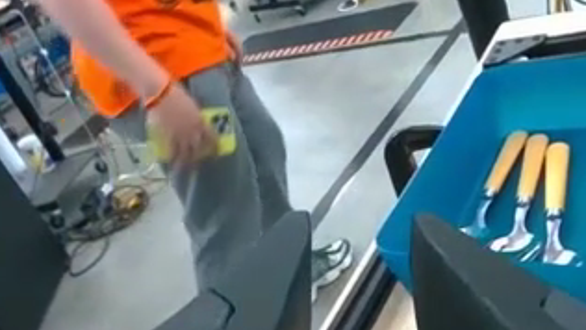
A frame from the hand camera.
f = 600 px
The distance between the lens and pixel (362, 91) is 9.5 ft.
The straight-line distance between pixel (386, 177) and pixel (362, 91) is 2.7 ft.
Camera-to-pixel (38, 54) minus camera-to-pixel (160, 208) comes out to 2.6 ft.
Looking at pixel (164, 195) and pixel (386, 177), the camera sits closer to pixel (386, 177).
